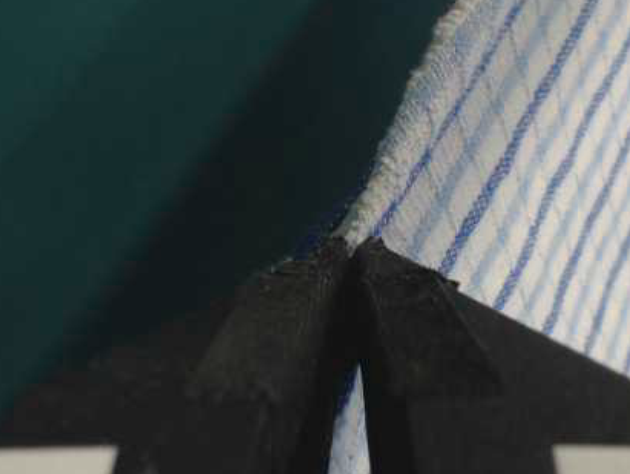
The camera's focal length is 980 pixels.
- Depth estimate for the spot at pixel (181, 365), please. Answer in a sentence.
- It's about 4.1 inches away.
- Looking at this photo, is the spot at pixel (436, 307) farther from the camera than the spot at pixel (106, 405)? Answer yes or no.
- Yes.
- Is the spot at pixel (183, 442) set back farther from the camera than the spot at pixel (419, 344)? Answer yes or no.
- No.
- How far off is the spot at pixel (200, 445) from whoever took this picture? Answer in a sentence.
- It's 3.4 inches away.
- Let me know the depth of the spot at pixel (400, 315). Tell me briefly.
- Somewhere near 4.7 inches.
- Any idea how far the spot at pixel (200, 445) is from the spot at pixel (436, 307)? Tell me briefly.
- approx 1.7 inches
- Say how far the spot at pixel (181, 365) is from the spot at pixel (106, 405). Tell me briefly.
- Approximately 0.5 inches.
